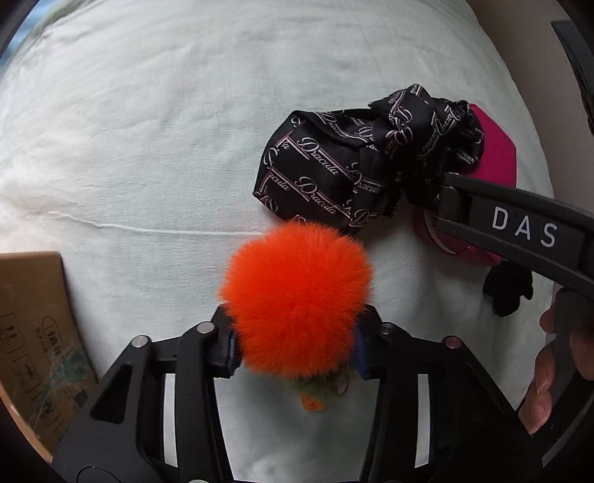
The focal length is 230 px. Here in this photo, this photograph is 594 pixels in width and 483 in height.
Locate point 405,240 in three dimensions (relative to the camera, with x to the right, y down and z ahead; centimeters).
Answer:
(6.5, 0.8, 12.6)

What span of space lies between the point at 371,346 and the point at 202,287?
0.087m

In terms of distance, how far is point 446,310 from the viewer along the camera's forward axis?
0.128 meters

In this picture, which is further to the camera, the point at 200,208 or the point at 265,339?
the point at 200,208

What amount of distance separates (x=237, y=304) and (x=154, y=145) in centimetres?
10.3

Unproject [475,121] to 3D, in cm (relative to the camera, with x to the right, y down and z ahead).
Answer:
(9.5, -5.7, 8.4)

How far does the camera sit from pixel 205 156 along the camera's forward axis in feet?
0.373

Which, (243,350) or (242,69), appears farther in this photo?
(242,69)

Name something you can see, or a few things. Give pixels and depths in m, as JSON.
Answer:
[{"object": "pale sheet", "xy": [130, 149], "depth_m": 0.107}]

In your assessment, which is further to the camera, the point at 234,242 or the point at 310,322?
the point at 234,242

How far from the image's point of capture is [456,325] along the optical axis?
13.0 centimetres

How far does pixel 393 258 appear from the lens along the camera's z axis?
12.4cm

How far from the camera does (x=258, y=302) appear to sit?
0.261 ft

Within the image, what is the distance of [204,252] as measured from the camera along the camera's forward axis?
0.368 feet

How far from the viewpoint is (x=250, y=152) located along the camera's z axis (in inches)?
4.61

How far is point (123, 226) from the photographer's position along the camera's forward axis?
106mm

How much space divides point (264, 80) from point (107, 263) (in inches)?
5.88

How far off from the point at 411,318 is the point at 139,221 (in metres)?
0.175
